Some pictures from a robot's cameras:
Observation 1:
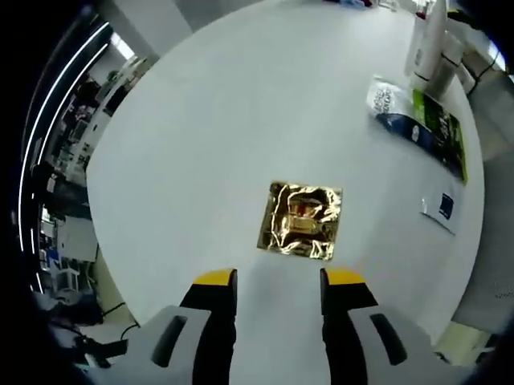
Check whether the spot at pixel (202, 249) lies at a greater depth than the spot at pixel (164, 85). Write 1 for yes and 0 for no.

0

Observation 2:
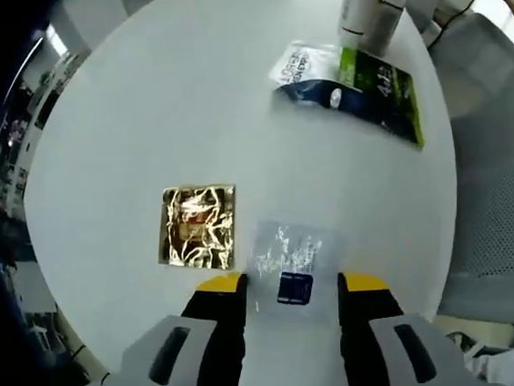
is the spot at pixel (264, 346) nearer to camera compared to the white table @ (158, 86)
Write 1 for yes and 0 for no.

1

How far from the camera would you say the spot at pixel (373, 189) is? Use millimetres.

~127 mm

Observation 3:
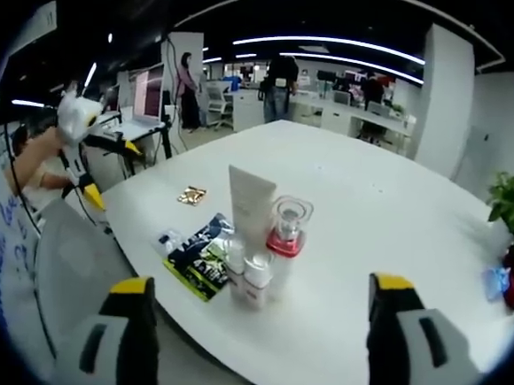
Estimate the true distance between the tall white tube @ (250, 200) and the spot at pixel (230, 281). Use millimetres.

~126 mm

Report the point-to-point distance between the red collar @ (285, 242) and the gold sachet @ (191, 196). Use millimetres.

~343 mm

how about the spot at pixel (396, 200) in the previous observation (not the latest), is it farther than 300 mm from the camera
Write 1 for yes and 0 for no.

0

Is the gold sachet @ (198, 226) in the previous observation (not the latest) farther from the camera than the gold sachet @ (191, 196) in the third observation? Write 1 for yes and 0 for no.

0

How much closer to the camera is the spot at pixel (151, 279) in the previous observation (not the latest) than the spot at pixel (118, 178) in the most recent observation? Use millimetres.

969 mm

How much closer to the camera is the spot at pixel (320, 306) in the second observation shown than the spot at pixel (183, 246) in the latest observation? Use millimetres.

205 mm

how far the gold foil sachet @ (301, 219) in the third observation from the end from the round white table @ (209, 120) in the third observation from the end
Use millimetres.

~177 mm

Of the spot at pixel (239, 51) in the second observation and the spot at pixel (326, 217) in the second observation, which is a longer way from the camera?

the spot at pixel (239, 51) in the second observation

